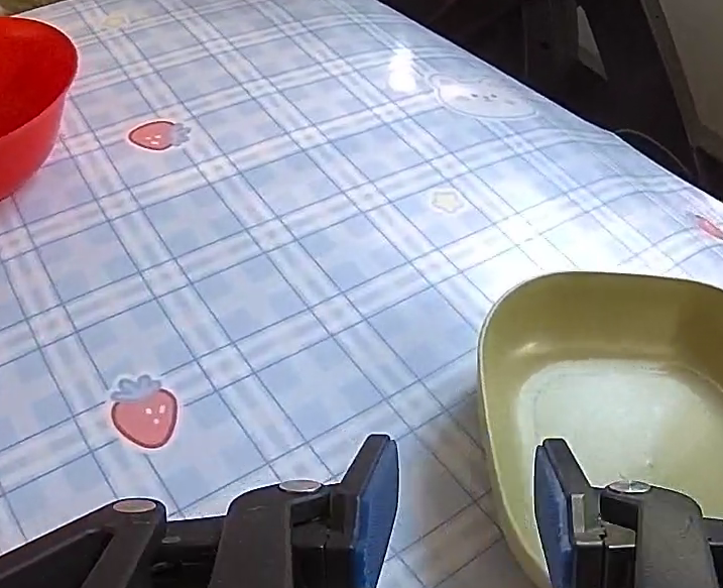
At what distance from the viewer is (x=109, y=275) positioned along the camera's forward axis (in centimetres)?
27.2

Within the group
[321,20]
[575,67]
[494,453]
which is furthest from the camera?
[575,67]

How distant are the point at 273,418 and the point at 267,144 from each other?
144 millimetres

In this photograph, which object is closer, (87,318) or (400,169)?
(87,318)

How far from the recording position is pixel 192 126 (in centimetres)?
34.0

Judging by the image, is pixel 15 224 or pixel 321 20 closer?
pixel 15 224

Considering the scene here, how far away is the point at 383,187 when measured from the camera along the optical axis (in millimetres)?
326

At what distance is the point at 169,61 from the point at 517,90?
7.64 inches

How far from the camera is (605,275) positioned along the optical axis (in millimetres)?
260

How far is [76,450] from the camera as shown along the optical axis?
223 mm

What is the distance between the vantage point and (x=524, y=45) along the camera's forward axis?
66.7cm

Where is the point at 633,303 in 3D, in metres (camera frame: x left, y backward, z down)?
(-0.098, -0.264, 0.004)

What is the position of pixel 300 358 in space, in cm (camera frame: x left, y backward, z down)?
(2.1, -25.9, 2.2)

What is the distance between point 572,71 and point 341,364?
520 mm

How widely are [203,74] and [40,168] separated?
10.4 cm

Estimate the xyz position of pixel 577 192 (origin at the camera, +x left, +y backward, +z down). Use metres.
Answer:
(-0.101, -0.346, -0.048)

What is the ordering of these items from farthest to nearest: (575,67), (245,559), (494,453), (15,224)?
(575,67) > (15,224) > (494,453) > (245,559)

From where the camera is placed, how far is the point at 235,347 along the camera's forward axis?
0.846 feet

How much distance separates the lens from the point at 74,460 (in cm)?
22.0

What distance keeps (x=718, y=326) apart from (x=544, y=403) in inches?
2.99

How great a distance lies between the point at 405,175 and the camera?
1.098 feet

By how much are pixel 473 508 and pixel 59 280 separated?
0.167 metres

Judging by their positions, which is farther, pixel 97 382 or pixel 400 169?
pixel 400 169
